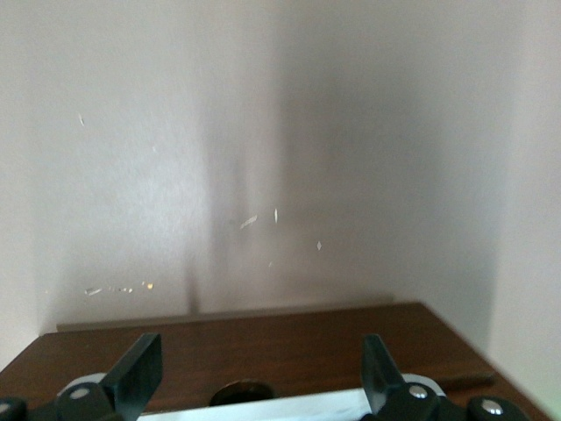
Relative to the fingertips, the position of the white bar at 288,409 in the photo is lower.
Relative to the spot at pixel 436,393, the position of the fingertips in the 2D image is higher.
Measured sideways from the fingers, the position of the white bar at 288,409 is 0.5 inches to the right.
